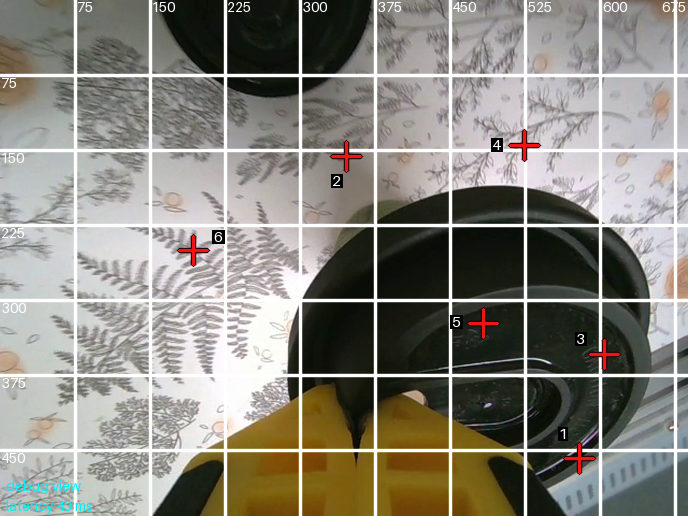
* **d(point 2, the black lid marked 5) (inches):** 6.7
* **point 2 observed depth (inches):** 9.1
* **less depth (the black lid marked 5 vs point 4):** black lid marked 5
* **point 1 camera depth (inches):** 4.1
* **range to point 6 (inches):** 9.0
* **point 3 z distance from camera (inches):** 3.5
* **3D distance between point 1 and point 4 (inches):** 7.8
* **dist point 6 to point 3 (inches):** 7.8
